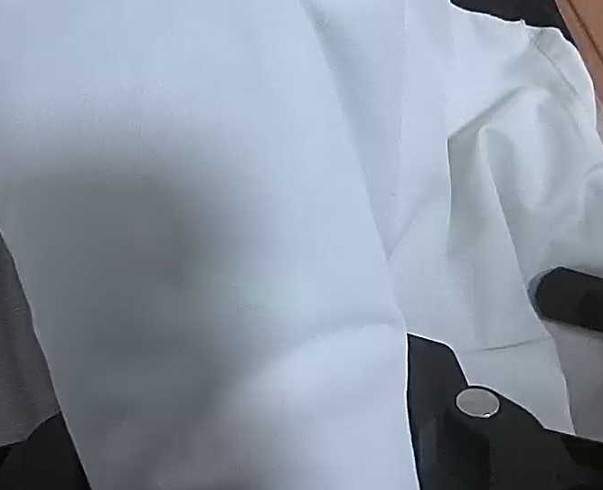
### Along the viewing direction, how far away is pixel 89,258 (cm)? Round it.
6 cm

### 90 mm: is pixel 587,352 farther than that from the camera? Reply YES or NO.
YES

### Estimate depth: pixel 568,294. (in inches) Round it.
7 in

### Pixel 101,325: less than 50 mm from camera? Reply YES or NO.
NO

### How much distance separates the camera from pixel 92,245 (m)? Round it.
0.06 m

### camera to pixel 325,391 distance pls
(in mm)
60 mm

